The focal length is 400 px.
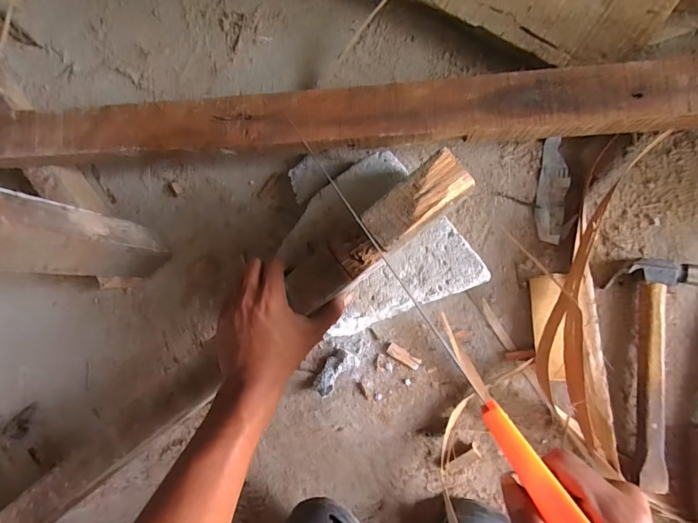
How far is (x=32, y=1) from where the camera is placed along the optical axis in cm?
59.7

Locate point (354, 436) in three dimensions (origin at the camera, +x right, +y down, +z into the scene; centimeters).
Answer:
(0.6, 21.6, 49.1)

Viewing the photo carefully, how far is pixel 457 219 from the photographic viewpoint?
49.9cm

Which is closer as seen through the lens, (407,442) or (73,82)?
(407,442)

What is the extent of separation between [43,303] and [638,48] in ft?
2.644

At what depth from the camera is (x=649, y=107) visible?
16.33 inches

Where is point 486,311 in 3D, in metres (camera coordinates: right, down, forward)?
(0.164, 0.061, 0.485)

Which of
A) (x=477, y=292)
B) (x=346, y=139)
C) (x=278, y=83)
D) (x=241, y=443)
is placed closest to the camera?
(x=241, y=443)

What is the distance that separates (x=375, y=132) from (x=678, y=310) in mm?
396

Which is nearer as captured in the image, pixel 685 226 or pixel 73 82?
pixel 685 226

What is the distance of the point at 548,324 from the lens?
45.4 centimetres

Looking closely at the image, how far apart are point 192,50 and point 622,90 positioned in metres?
0.537

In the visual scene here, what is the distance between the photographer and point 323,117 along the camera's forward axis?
439 millimetres

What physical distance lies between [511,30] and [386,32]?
0.505ft

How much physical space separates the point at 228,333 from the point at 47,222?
0.189 m

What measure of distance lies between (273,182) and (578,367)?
418 millimetres

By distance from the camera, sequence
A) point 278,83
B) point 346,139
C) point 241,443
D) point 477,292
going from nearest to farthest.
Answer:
point 241,443, point 346,139, point 477,292, point 278,83

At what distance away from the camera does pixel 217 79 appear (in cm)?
55.2

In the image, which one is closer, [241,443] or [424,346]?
[241,443]

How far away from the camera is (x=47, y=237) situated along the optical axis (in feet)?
1.123

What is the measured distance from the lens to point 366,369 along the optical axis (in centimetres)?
49.5

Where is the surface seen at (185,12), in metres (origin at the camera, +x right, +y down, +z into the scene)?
(-0.237, -0.360, 0.565)

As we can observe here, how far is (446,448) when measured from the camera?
0.455 m
